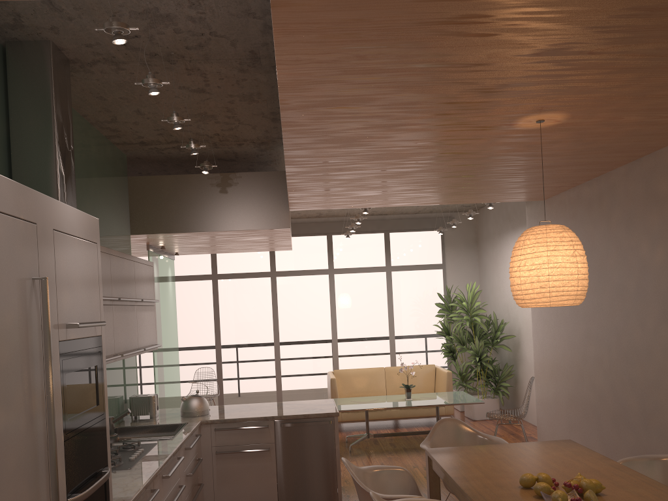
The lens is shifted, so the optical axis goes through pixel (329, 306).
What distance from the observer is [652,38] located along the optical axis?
223 cm

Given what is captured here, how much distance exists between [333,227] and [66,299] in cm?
807

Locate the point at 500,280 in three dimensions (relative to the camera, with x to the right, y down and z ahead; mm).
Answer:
(2740, -421, 9234)

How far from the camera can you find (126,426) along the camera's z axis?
15.9 ft

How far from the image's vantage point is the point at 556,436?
585 cm

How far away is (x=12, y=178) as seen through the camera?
3.30 m

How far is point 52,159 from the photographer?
324 cm

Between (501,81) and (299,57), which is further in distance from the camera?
(501,81)

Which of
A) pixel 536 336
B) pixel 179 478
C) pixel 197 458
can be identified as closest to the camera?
pixel 179 478

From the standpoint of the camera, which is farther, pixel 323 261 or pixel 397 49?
pixel 323 261

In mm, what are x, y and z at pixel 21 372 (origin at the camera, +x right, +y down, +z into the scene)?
(-989, 213, 1848)

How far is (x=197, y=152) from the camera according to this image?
4.03 metres

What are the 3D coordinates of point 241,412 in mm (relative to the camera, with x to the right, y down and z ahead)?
(-809, 967, 5245)

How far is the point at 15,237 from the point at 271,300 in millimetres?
8243

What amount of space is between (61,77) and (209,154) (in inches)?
94.7

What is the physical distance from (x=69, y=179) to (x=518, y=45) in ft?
8.43

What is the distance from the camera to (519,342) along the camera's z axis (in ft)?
28.1

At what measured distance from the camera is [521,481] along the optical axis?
120 inches

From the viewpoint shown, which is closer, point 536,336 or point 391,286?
point 536,336

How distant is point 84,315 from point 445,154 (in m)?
2.52

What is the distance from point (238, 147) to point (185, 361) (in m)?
5.38

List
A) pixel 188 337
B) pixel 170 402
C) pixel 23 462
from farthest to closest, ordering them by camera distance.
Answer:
pixel 188 337
pixel 170 402
pixel 23 462

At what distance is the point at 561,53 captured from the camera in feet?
7.60
